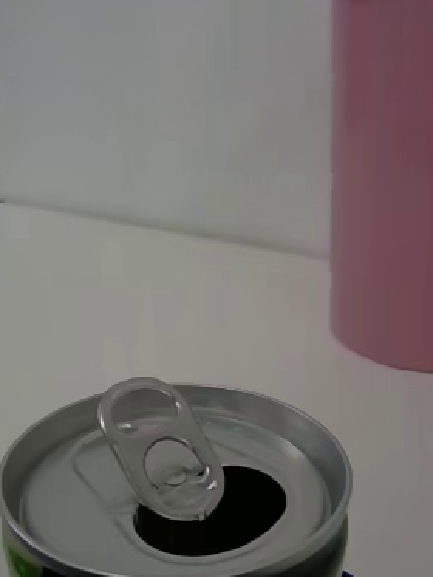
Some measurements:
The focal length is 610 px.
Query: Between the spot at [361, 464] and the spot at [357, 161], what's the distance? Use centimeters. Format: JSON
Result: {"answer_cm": 17.8}
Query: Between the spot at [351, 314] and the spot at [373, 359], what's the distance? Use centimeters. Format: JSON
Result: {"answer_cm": 3.4}
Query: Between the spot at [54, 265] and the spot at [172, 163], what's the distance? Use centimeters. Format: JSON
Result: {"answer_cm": 16.4}
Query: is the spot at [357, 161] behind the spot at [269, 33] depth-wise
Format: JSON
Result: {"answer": false}
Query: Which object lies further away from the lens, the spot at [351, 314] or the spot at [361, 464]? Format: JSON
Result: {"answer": "spot at [351, 314]"}
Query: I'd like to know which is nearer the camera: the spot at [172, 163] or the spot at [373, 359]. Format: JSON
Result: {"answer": "spot at [373, 359]"}
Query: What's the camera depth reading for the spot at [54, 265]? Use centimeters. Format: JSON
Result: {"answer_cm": 64.7}
